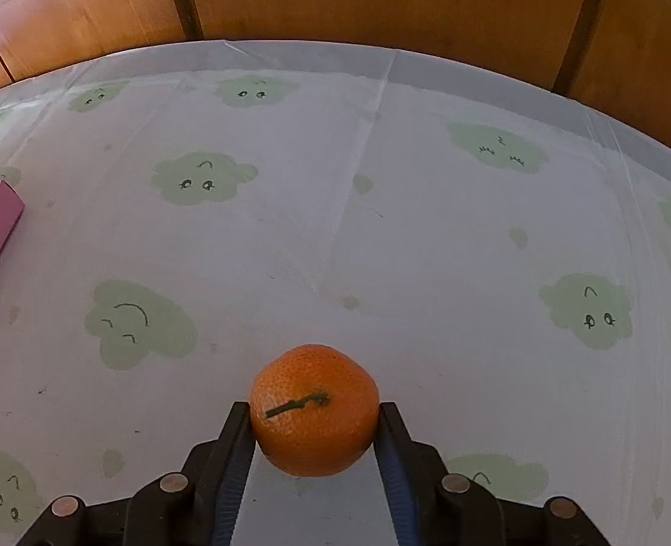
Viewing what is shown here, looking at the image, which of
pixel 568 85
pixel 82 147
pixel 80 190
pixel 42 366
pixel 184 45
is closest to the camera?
pixel 42 366

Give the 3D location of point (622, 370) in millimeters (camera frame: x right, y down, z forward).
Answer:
(153, 46, 149)

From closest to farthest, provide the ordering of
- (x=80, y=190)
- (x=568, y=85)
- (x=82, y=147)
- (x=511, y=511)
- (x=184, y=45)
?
(x=511, y=511), (x=80, y=190), (x=82, y=147), (x=568, y=85), (x=184, y=45)

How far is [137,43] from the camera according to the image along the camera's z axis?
1.116 ft

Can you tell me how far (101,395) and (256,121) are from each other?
0.631 feet

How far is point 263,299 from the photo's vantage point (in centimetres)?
16.9

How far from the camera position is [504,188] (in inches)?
8.06

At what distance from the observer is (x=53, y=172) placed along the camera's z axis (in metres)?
0.224

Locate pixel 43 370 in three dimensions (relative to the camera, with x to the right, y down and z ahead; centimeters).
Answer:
(-15.4, 4.8, 14.8)

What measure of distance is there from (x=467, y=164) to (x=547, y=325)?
10.7 centimetres

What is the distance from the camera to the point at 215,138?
0.227m

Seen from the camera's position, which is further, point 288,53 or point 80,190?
point 288,53

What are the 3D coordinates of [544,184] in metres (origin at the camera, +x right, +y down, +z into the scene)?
(0.134, -0.060, 0.209)

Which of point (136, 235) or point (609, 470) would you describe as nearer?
point (609, 470)

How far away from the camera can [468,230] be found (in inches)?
7.44

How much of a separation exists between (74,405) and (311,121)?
8.55 inches

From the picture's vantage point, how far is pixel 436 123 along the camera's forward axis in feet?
0.762

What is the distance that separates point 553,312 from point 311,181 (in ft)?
0.483

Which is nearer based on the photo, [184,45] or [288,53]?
[288,53]

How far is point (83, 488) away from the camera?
12.1 cm

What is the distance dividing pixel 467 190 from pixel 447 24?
19.3 centimetres

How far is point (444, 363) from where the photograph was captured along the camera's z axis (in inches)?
6.08

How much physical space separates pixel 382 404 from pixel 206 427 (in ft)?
0.257
